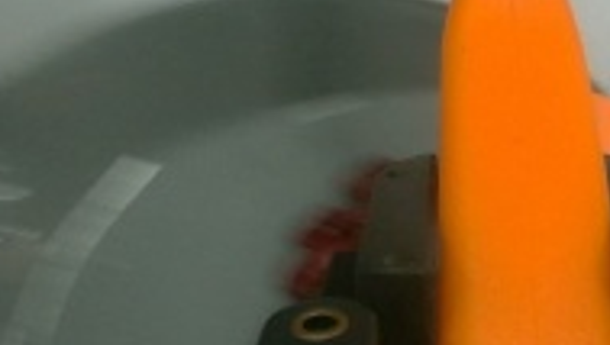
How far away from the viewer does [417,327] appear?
77mm

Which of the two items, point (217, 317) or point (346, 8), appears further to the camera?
point (346, 8)

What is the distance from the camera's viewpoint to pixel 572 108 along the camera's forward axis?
0.094 metres

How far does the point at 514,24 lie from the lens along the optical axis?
0.110m

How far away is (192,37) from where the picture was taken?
0.251 m

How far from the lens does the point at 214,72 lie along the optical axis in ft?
0.779

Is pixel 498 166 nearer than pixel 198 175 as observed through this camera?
Yes

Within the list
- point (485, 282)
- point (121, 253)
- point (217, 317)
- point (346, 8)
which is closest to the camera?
point (485, 282)

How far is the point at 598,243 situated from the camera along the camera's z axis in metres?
0.081

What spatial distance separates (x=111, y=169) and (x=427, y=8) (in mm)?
111

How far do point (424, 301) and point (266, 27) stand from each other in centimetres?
18.3

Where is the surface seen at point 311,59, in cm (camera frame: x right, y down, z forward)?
(0.3, -3.6, 23.1)

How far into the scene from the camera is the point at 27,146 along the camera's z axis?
23.1cm

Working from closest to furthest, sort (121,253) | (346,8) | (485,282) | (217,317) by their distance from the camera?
(485,282)
(217,317)
(121,253)
(346,8)

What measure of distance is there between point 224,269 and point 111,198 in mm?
45

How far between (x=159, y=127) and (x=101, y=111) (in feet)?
0.072

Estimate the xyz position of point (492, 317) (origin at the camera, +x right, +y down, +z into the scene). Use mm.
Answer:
(21, 17, 78)

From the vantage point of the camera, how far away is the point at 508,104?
0.096 metres

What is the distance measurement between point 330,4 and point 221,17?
0.039m

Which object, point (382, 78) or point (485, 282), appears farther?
point (382, 78)

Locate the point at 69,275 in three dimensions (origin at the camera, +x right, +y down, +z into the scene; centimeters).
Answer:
(-6.0, 2.7, 19.9)

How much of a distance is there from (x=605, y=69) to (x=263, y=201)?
107 millimetres

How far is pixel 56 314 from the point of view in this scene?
0.192m
